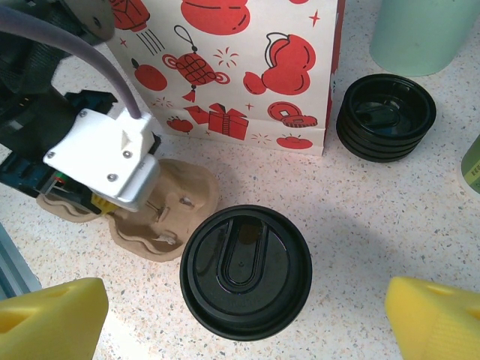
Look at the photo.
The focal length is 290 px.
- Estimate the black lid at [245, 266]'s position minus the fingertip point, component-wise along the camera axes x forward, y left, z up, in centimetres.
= (9.4, -0.1, -1.9)
